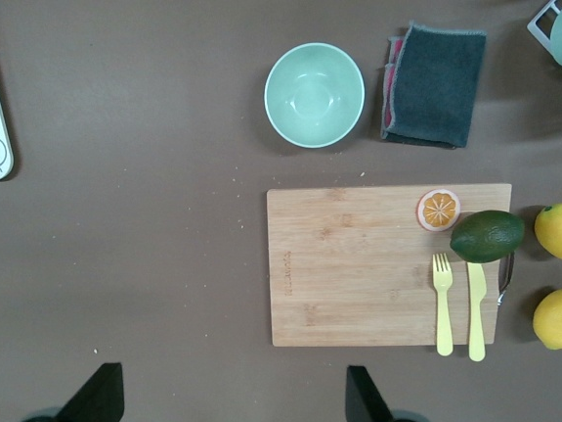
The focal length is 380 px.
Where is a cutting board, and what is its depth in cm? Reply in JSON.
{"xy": [351, 250], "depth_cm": 53.4}
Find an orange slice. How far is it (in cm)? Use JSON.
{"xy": [440, 205], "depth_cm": 50.7}
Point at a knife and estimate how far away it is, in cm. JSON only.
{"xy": [474, 269], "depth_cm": 52.6}
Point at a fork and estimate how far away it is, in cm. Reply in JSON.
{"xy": [442, 273], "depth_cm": 52.2}
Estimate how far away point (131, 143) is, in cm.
53.4
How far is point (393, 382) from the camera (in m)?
0.59
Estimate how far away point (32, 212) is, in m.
0.57
